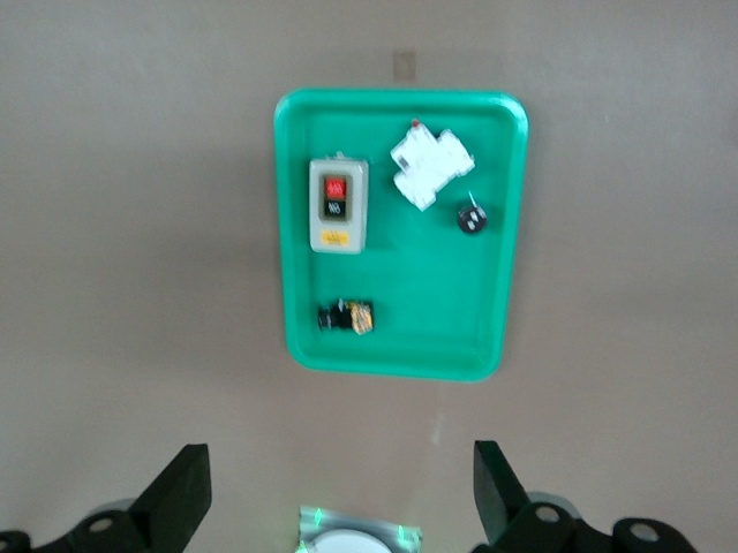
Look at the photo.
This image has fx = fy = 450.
**Give an estimate of the distance between the spot at pixel (93,250) and the spot at pixel (491,433). I need it in cm.**
58.4 cm

**170 cm: is the spot at pixel (118,466) farther than that from the camera?**
no

**camera to the spot at pixel (525,38) longer than camera to the spot at pixel (93,250)?**
no

**Which one is more distant from the lens: the spot at pixel (491,433) or the spot at pixel (415,100)?**
the spot at pixel (491,433)

**how far away is the spot at pixel (408,212) from the camera in this shot
I need it in cm.**
51.3 cm

**the spot at pixel (672,254) further than 30 cm from cam**
yes

